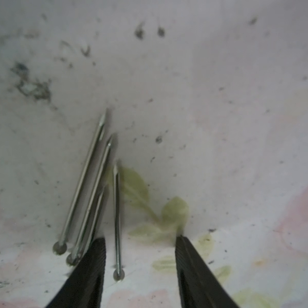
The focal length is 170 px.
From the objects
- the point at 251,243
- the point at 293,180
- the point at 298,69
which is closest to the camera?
the point at 298,69

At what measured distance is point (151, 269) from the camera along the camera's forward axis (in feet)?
0.364

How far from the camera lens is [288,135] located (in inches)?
2.99

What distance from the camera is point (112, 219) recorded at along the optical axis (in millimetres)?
87

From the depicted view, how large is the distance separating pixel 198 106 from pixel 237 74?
16 millimetres

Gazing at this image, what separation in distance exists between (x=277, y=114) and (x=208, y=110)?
2.8 cm

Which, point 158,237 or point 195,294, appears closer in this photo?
point 195,294

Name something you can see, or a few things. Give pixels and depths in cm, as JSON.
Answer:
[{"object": "tabletop", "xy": [244, 106], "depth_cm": 6.8}]

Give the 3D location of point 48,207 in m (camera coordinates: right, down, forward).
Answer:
(-0.050, 0.024, 0.079)

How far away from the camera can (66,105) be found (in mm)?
59

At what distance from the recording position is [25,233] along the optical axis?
0.279 ft

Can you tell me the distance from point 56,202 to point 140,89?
62 millimetres

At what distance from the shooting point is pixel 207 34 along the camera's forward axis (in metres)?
0.055

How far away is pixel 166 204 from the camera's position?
0.284 ft

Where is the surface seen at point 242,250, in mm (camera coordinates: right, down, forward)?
(54, 55, 111)

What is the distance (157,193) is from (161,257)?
4.8cm

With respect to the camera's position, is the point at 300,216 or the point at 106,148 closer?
the point at 106,148

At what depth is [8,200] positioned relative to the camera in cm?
7.4
